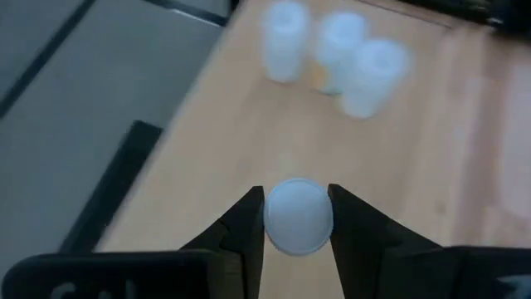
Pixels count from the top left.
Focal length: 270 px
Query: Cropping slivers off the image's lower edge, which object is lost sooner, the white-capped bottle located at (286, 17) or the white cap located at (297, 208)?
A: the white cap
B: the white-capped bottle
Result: A: the white cap
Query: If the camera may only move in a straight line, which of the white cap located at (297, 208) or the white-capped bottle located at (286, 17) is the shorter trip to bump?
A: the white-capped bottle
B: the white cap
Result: B: the white cap
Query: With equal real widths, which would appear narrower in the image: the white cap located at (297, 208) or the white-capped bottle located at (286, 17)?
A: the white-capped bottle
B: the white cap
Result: A: the white-capped bottle
